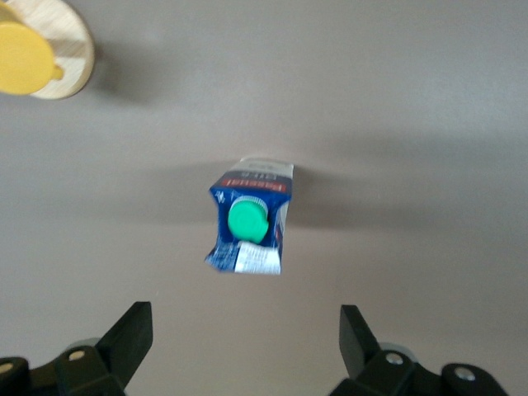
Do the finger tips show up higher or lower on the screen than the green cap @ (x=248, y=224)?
The finger tips are lower in the photo.
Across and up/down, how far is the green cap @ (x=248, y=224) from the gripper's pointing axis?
It's 0.4cm to the left and 3.4cm up in the gripper's frame.
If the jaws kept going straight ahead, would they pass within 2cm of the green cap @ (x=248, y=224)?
No.
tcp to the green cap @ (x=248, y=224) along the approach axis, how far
Around 10.2cm to go.
